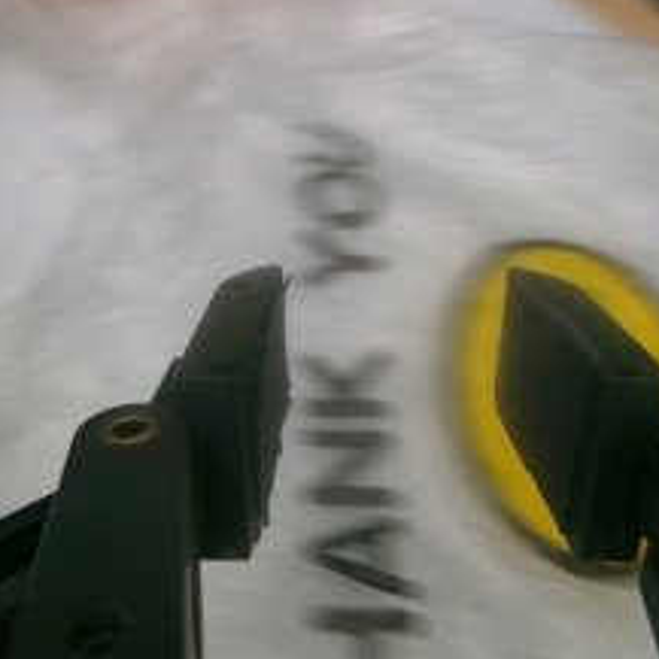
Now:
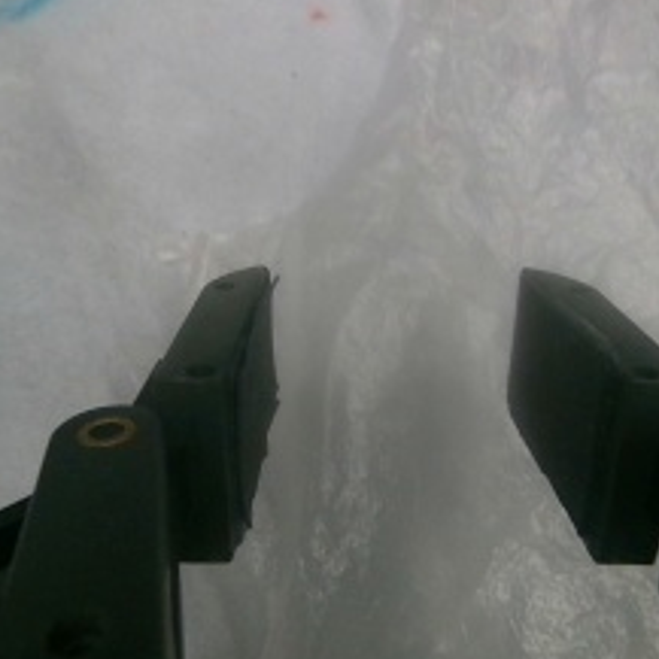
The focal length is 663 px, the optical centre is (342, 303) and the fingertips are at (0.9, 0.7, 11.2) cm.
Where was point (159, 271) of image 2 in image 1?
out of view
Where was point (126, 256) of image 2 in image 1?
out of view
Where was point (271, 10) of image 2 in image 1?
[11, 176]
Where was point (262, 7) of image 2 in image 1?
[5, 175]
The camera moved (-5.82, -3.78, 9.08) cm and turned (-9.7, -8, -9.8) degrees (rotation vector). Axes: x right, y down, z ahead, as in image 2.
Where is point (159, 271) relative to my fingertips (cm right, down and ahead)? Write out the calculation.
In image 1: out of view, so can't triangulate
Depth by eye ≈ 13.1 cm
Right of the camera = (x − centre x) × depth ÷ focal length = (159 − 342) × 13.1 ÷ 663 = -3.6 cm
Down from the camera = (y − centre y) × depth ÷ focal length = (271 − 303) × 13.1 ÷ 663 = -0.6 cm
Offset = (right, down, depth) − fingertips = (-3.6, -0.6, 13.1) − (0.9, 0.7, 11.2) = (-4.5, -1.3, 1.9) cm
Is that point where the fingertips would close? no
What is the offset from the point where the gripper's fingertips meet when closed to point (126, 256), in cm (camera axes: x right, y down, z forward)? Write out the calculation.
In image 1: out of view, so can't triangulate
Depth by eye ≈ 13.1 cm
Right of the camera = (x − centre x) × depth ÷ focal length = (126 − 342) × 13.1 ÷ 663 = -4.3 cm
Down from the camera = (y − centre y) × depth ÷ focal length = (256 − 303) × 13.1 ÷ 663 = -0.9 cm
Offset = (right, down, depth) − fingertips = (-4.3, -0.9, 13.1) − (0.9, 0.7, 11.2) = (-5.2, -1.6, 1.9) cm
Is that point where the fingertips would close? no
